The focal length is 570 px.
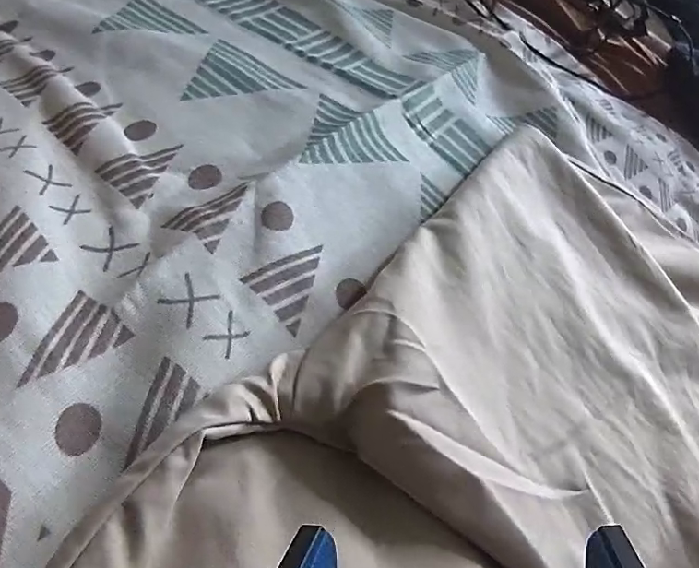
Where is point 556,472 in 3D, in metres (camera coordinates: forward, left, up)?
(0.215, -0.086, -0.078)

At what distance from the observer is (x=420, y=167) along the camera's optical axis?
30.9cm

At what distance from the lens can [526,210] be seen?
31.3 cm

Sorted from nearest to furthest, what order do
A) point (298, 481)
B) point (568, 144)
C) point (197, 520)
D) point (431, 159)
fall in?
point (197, 520) < point (298, 481) < point (431, 159) < point (568, 144)

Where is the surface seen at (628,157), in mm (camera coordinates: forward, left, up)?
(450, -239, 121)

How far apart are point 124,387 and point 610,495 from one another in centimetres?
20.3

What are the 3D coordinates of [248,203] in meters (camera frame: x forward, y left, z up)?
(0.231, 0.042, 0.034)

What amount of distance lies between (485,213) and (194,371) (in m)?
0.17

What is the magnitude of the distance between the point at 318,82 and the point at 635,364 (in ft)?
0.80

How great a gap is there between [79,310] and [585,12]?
25.83 inches

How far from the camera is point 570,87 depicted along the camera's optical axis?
18.85 inches

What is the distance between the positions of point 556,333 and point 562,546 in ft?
0.37

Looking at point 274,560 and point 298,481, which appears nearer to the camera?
point 274,560

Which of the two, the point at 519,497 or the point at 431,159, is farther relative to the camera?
the point at 431,159

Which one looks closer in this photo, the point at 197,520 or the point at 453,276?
the point at 197,520

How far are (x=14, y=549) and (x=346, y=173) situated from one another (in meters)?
0.21

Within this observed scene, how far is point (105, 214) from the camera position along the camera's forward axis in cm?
21.1

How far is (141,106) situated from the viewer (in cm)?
25.7

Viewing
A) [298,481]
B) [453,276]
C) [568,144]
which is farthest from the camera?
[568,144]

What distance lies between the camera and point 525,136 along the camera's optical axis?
0.36 m

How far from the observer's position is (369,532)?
16.5 cm

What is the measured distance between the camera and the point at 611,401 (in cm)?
25.6

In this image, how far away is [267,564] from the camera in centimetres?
14.5
